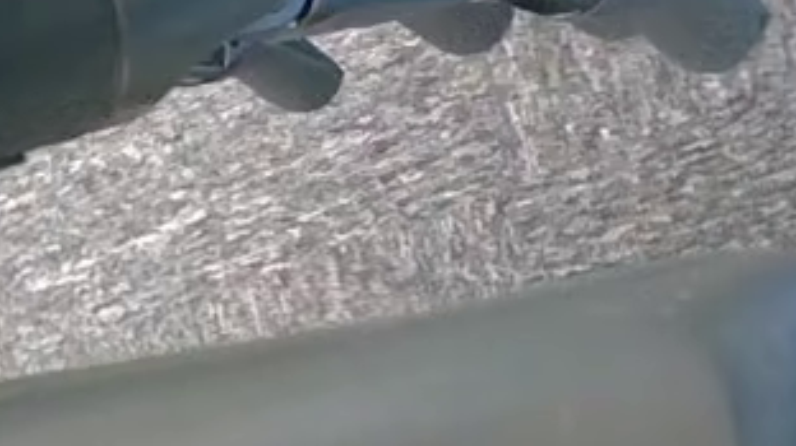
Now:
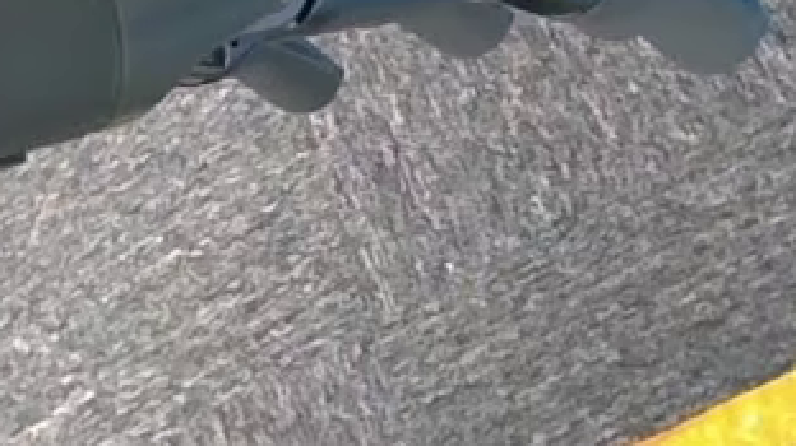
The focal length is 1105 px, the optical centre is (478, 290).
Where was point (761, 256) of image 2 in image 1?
out of view
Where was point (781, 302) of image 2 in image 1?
out of view
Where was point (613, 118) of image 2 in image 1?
out of view
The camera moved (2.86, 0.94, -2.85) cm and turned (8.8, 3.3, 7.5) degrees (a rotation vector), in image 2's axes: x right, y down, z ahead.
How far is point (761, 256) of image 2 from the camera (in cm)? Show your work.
Same point in image 1: out of view, so can't triangulate
Estimated depth ≈ 36.8 cm
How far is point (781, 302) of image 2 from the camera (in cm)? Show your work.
Same point in image 1: out of view, so can't triangulate
Estimated depth ≈ 36.3 cm
